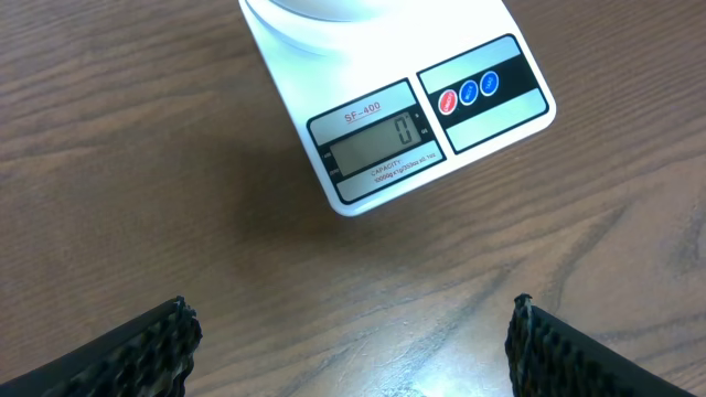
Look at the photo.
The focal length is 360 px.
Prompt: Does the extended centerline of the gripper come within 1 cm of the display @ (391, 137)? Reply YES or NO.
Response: NO

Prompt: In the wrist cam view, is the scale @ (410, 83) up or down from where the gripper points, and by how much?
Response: You need 4.0 cm up.

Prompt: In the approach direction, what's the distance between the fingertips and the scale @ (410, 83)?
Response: Roughly 15.4 cm ahead of the tips.

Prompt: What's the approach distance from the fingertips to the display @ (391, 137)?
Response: 13.6 cm in the pointing direction.

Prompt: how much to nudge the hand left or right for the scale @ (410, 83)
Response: From here, 3.3 cm right.

